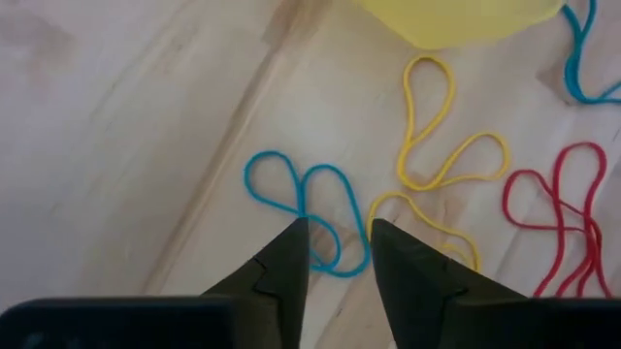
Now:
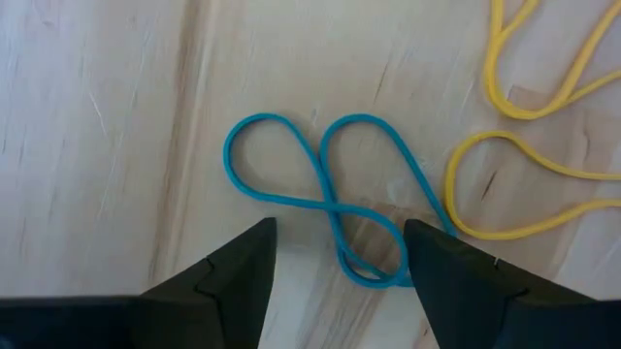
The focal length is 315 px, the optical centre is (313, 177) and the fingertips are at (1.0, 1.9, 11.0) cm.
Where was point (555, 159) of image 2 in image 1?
[428, 216]
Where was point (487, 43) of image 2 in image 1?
[402, 145]
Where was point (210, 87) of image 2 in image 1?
[247, 131]
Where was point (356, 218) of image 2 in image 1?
[316, 224]
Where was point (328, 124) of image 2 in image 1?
[310, 168]
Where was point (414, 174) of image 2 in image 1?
[353, 207]
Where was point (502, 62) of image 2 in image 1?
[408, 157]
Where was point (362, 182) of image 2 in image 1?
[322, 204]
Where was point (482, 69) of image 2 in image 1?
[397, 158]
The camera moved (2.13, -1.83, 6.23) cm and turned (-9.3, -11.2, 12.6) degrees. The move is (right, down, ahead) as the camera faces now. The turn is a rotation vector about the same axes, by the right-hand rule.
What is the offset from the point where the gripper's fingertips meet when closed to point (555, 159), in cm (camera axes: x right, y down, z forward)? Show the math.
Same point in image 1: (428, 216)
Lens distortion: small
Without the rotation = (428, 216) rotated by (9.3, 11.2, -12.6) degrees = (504, 130)
Parallax in x = 504 − 555 = -51 px
Pixels from centre = 504 − 313 = 191 px
Depth = (focal length × move right − pixels from centre × move ahead) / parallax = (315 × 2.13 − 191 × 6.23) / (-51) = (670.95 − 1189.93) / (-51) = -518.98 / (-51) = 10.2 cm
Right of the camera = (x − centre x) × depth / focal length = (555 − 313) × 10.2 / 315 = 7.8 cm
Down from the camera = (y − centre y) × depth / focal length = (159 − 177) × 10.2 / 315 = -0.6 cm
From the fingertips = (right, down, depth) − fingertips = (7.8, -0.6, 10.2) − (1.0, 1.9, 11.0) = (6.8, -2.5, -0.8) cm
Between the fingers? no
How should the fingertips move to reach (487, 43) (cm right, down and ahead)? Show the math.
Same point in image 1: (402, 145)
Lens distortion: small
Without the rotation = (402, 145) rotated by (9.3, 11.2, -12.6) degrees = (461, 59)
Parallax in x = 461 − 487 = -26 px
Pixels from centre = 461 − 313 = 148 px
Depth = (focal length × move right − pixels from centre × move ahead) / parallax = (315 × 2.13 − 148 × 6.23) / (-26) = (670.95 − 922.04) / (-26) = -251.09 / (-26) = 9.7 cm
Right of the camera = (x − centre x) × depth / focal length = (487 − 313) × 9.7 / 315 = 5.4 cm
Down from the camera = (y − centre y) × depth / focal length = (43 − 177) × 9.7 / 315 = -4.1 cm
From the fingertips = (right, down, depth) − fingertips = (5.4, -4.1, 9.7) − (1.0, 1.9, 11.0) = (4.4, -6.0, -1.3) cm
Between the fingers? no
